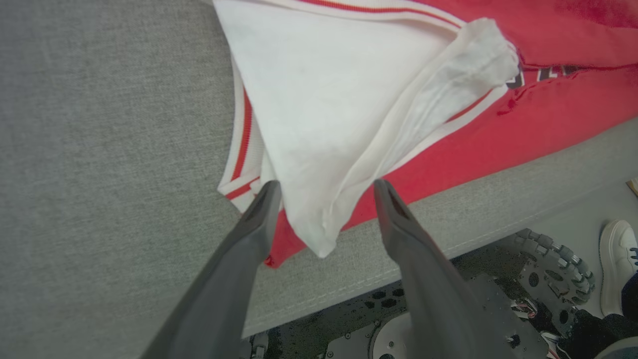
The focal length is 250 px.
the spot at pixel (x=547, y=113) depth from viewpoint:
166 millimetres
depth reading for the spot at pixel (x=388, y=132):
121 millimetres
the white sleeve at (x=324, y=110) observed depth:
124 millimetres
